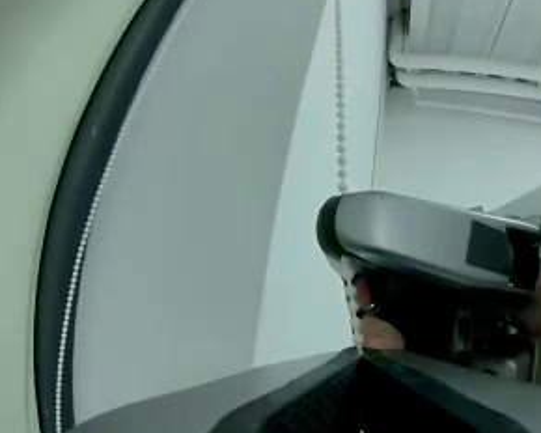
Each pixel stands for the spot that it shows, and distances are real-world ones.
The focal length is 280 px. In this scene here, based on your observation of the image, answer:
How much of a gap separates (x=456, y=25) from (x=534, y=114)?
0.85 meters

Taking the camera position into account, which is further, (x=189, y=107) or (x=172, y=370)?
(x=189, y=107)

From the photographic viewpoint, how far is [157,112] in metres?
0.32

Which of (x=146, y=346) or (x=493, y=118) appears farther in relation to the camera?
(x=493, y=118)

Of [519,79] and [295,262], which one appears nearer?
[295,262]

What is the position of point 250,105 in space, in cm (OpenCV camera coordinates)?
(-2.2, -10.8, 27.2)

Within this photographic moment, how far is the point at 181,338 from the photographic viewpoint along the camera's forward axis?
0.24m

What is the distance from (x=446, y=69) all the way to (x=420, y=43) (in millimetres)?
253

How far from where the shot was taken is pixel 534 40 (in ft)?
3.62

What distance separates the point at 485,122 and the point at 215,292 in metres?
2.08

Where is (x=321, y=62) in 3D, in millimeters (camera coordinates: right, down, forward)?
(49, -172, 289)

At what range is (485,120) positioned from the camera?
1499 millimetres

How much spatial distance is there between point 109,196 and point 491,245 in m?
0.36

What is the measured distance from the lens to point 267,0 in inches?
12.21

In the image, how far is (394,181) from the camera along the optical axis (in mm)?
1644

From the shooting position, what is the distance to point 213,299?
24.0 centimetres

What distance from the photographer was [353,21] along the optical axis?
423 mm

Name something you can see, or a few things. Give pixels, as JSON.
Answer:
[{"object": "bead chain", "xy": [340, 109]}]
